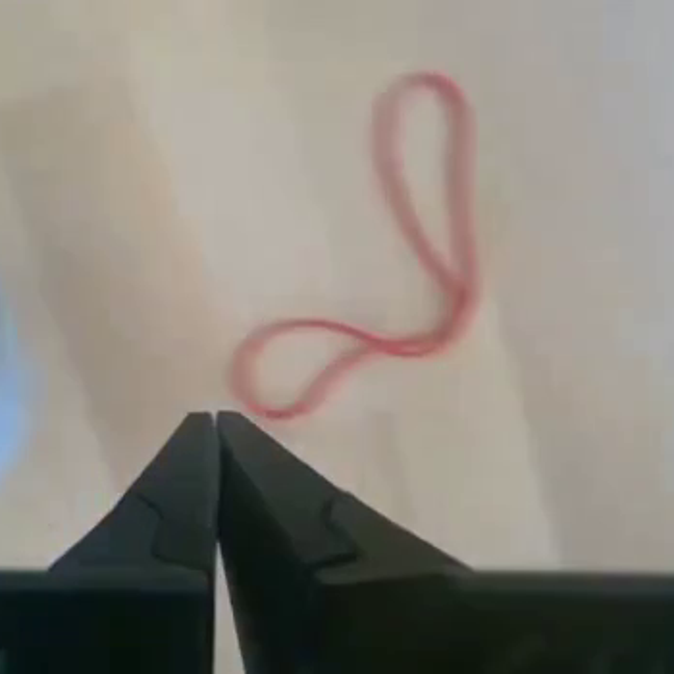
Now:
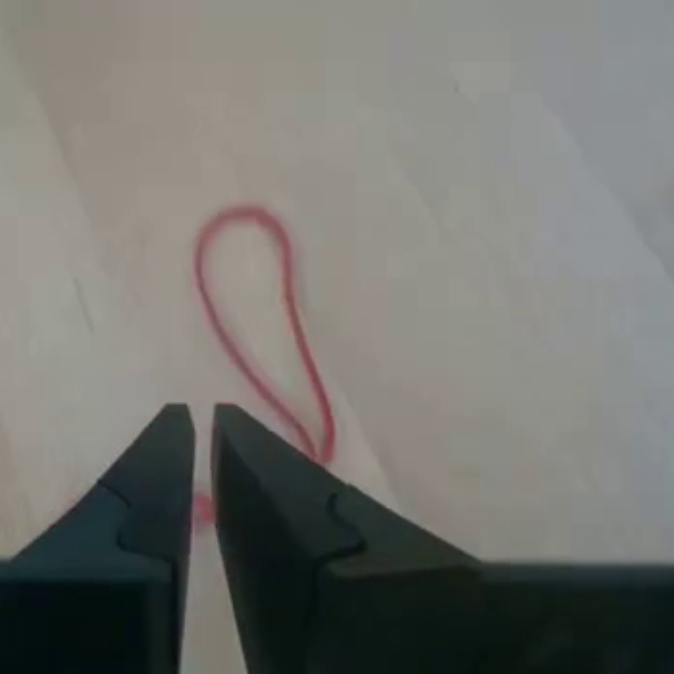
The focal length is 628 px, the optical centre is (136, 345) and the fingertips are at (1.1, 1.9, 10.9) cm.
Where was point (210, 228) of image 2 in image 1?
[393, 92]
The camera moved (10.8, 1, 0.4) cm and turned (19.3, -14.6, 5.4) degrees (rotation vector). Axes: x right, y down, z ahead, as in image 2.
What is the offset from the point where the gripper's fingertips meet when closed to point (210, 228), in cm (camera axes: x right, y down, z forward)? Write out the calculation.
Same point in image 1: (393, 92)
Lens distortion: small
Corrected for the turn = (393, 92) rotated by (-19.3, 14.6, -5.4) degrees = (556, 267)
Parallax in x = 556 - 210 = 346 px
Pixels from centre = 556 - 136 = 420 px
Depth = (focal length × move right - pixels from centre × move ahead) / parallax = (628 × 10.8 - 420 × 0.4) / 346 = (6782.4 - 168) / 346 = 6614.4 / 346 = 19.1 cm
Right of the camera = (x - centre x) × depth / focal length = (210 - 136) × 19.1 / 628 = 2.3 cm
Down from the camera = (y - centre y) × depth / focal length = (228 - 345) × 19.1 / 628 = -3.6 cm
Offset = (right, down, depth) - fingertips = (2.3, -3.6, 19.1) - (1.1, 1.9, 10.9) = (1.2, -5.5, 8.2) cm
Between the fingers? no
